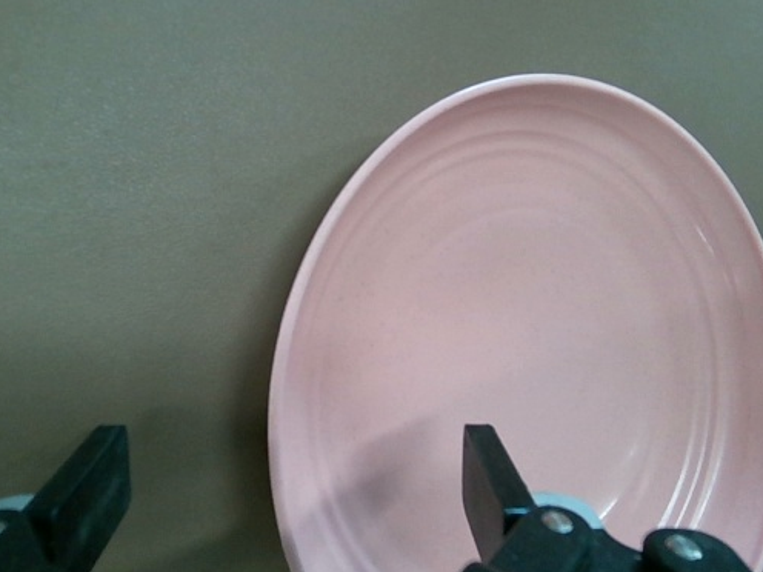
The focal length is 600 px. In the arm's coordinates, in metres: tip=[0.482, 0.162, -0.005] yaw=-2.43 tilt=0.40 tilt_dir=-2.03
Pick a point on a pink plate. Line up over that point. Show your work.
Pink plate: at (539, 266)
Going straight down, the gripper lands at: (296, 441)
Gap right in the picture: about 0.091 m
Gap up in the picture: about 0.046 m
Picture right, in the arm's axes = (cos(yaw), sin(yaw)) = (cos(-2.43), sin(-2.43)) = (-0.757, -0.653)
Picture up, in the arm's axes = (-sin(yaw), cos(yaw)) = (0.653, -0.757)
Move = gap right * picture right + gap up * picture up = 0.091 * (-0.757, -0.653) + 0.046 * (0.653, -0.757) = (-0.039, -0.094) m
Goal = tip + move = (0.482, 0.162) + (-0.039, -0.094) = (0.443, 0.068) m
Length of the move = sqrt((-0.039)^2 + (-0.094)^2) = 0.102 m
Lined up already (within 0.02 m)? 0.102 >= 0.02, so no
